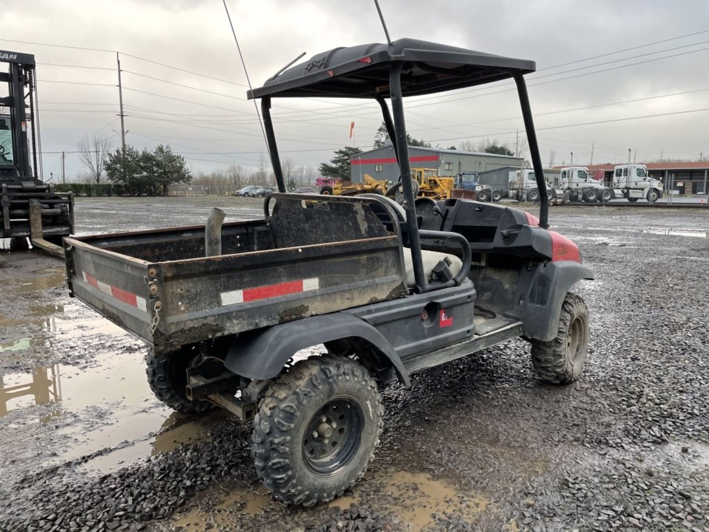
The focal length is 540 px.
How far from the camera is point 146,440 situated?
343 cm

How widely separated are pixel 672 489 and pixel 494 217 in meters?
2.14

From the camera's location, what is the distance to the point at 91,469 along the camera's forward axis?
121 inches

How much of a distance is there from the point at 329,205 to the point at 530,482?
79.3 inches

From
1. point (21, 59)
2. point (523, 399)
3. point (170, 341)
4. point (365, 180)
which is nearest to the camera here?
point (170, 341)

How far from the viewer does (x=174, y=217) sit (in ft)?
71.8

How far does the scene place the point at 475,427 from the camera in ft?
11.7

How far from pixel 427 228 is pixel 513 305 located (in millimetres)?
948

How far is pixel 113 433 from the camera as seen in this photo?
11.6 ft

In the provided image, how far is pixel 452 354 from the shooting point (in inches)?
135

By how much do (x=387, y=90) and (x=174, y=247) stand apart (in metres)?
1.98

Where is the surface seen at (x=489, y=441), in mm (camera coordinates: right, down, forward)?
(844, 1098, 3383)

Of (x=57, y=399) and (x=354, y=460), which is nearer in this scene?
(x=354, y=460)

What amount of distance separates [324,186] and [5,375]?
2158 cm

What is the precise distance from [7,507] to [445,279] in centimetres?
266

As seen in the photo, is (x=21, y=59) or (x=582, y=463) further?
(x=21, y=59)

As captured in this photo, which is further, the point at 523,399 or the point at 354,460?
the point at 523,399

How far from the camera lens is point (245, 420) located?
9.00 ft

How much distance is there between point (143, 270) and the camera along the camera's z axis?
2332mm

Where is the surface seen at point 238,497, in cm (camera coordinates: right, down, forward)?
(-60, 119, 280)

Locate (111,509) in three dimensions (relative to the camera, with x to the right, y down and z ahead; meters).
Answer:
(-1.20, 1.21, 2.68)

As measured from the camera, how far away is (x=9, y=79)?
11.3 m

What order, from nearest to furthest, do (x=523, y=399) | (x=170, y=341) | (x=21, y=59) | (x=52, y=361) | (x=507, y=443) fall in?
(x=170, y=341) < (x=507, y=443) < (x=523, y=399) < (x=52, y=361) < (x=21, y=59)
